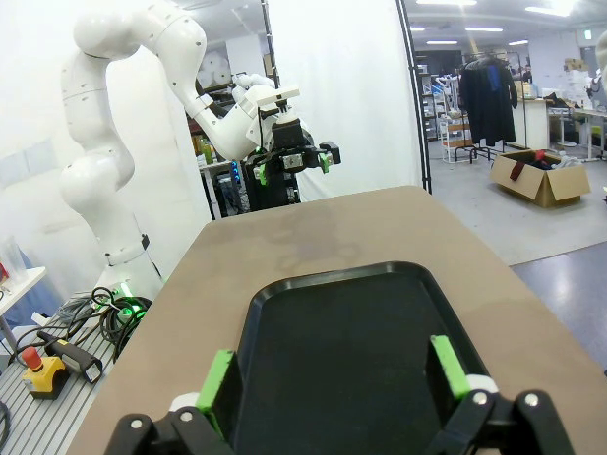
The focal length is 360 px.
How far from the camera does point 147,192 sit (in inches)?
66.15

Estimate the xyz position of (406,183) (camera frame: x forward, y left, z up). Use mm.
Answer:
(2367, -715, 310)

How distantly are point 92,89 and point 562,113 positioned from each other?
627.4 cm

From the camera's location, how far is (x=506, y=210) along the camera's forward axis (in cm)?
274.5

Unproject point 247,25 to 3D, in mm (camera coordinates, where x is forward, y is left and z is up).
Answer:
(4411, 793, 2880)

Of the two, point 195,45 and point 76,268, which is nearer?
point 195,45

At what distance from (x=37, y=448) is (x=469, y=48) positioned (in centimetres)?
697.5

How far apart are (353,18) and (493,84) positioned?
97.29 inches

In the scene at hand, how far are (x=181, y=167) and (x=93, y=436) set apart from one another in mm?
1517

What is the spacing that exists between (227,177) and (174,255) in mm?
1619

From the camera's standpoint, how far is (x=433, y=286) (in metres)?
0.45

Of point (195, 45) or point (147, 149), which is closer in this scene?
point (195, 45)

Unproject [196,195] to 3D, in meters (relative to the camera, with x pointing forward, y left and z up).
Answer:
(1.767, 0.554, 0.170)

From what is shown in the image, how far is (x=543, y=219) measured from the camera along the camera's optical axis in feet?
8.05

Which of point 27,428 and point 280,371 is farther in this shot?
point 27,428

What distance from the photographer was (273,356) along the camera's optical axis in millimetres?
404

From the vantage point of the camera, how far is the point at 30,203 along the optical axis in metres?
1.71

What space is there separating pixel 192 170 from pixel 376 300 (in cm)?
152.0

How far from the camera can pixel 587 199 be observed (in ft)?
8.72

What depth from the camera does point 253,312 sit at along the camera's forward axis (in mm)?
477

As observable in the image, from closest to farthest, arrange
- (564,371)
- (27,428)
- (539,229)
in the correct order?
1. (564,371)
2. (27,428)
3. (539,229)

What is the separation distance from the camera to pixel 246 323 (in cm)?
44.7

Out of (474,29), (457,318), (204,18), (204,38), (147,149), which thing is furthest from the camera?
(474,29)
